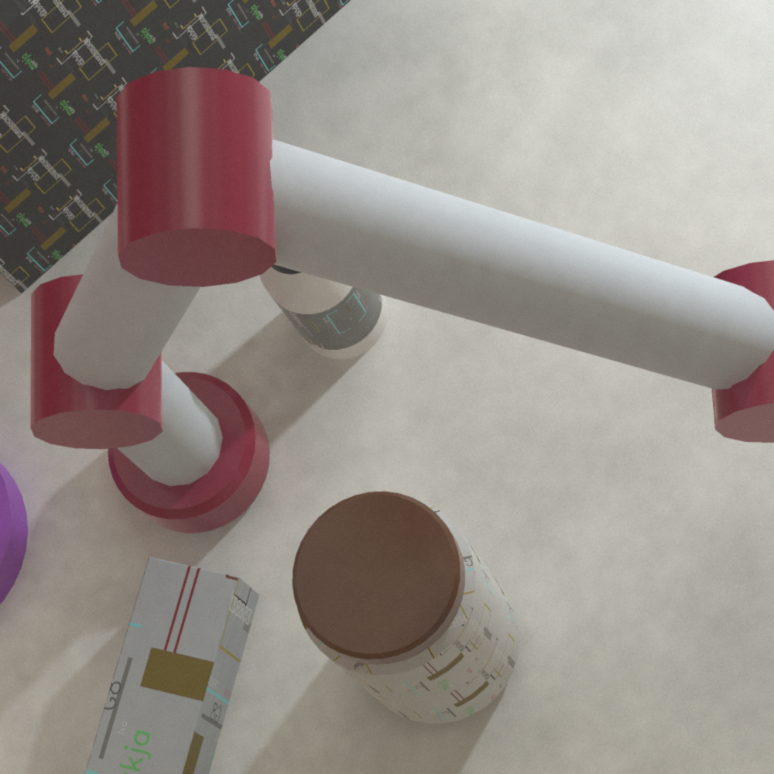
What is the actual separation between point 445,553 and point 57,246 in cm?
33.1

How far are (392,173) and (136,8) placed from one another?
166 mm

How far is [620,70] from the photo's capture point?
122.5cm

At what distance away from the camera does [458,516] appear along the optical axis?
1172 mm

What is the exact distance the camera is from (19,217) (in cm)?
120.3

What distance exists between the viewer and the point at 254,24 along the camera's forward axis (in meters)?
1.221

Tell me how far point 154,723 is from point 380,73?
35.4cm

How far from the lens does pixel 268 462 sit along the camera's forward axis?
119.6 cm

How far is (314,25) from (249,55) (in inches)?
1.71

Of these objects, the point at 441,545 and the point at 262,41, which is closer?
the point at 441,545

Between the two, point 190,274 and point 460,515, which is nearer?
point 190,274

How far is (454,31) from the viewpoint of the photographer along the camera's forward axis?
125.1cm

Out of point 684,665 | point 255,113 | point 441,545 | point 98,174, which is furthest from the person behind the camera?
point 98,174

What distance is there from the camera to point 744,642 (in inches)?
44.27

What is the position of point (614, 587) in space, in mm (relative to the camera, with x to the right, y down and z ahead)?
(107, 94, 1145)

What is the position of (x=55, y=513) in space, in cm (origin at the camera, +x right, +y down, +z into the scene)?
(-16.5, 6.3, 121.7)

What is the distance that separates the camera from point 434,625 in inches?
39.74

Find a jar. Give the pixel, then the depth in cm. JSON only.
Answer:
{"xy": [405, 607], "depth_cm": 101.4}
